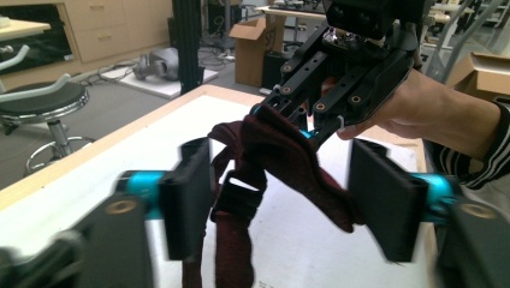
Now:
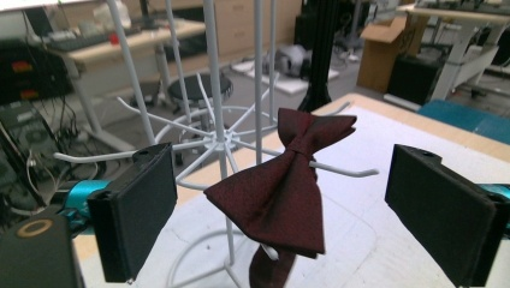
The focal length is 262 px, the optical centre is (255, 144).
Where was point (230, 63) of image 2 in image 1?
[98, 70]
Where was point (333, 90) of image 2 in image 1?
hidden
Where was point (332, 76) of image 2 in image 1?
[212, 75]
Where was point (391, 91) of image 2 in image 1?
[265, 85]
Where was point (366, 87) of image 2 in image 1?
[243, 83]
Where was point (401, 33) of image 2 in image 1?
[263, 31]
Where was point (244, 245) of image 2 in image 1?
hidden
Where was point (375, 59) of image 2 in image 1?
[247, 56]
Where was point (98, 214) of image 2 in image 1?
on the gripper
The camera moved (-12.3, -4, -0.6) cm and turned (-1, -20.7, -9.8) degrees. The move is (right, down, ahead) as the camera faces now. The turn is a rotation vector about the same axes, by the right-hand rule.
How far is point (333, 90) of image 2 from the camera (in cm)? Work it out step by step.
Match in image 1: hidden, so can't triangulate
Depth by eye ≈ 235.0 cm
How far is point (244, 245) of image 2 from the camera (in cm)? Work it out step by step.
Match in image 1: hidden, so can't triangulate
Depth by eye ≈ 35.1 cm
